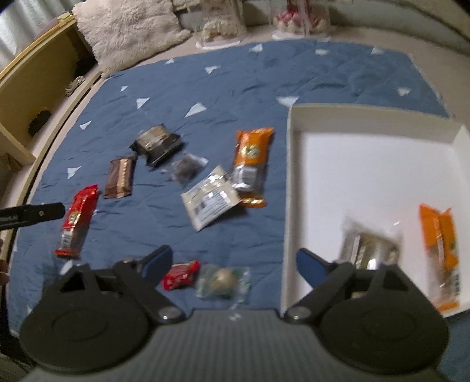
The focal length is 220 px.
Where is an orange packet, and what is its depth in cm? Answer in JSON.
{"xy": [248, 174], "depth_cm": 26.9}
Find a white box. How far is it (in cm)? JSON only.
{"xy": [366, 164], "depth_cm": 26.1}
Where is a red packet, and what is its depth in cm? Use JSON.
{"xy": [79, 215], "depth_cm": 28.4}
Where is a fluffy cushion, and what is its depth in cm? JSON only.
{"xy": [124, 32], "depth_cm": 50.1}
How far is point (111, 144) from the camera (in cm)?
39.4
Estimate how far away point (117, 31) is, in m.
0.489
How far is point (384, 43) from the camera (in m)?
0.450
